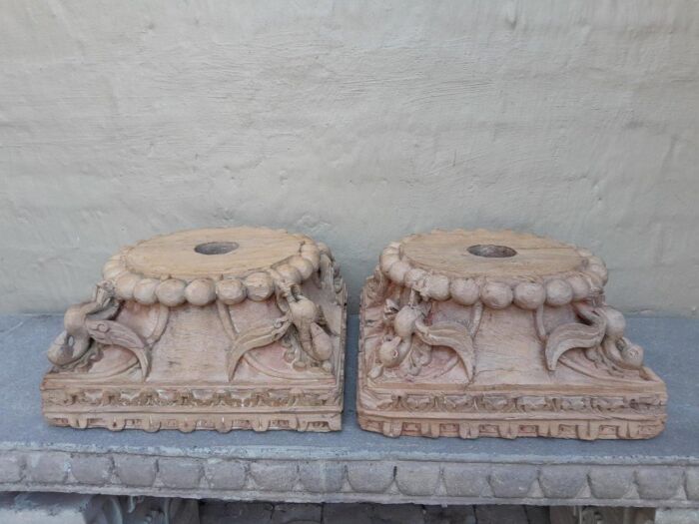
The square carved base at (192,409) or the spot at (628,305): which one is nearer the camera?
the square carved base at (192,409)
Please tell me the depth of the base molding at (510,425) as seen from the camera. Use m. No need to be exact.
0.89 m
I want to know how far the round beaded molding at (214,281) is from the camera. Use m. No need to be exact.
0.90 m
